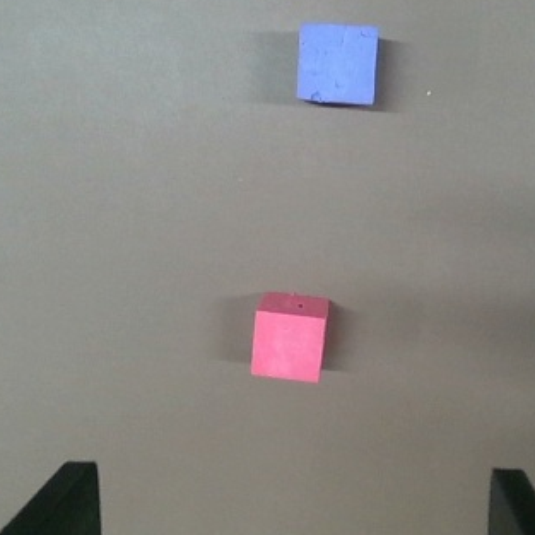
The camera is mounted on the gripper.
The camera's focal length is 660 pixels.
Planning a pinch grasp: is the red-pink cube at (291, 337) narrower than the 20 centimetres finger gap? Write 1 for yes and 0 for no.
1
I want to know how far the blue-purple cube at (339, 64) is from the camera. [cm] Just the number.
51.9
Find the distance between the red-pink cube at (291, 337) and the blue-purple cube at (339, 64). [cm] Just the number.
23.0
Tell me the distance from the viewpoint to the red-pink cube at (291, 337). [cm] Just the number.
56.9
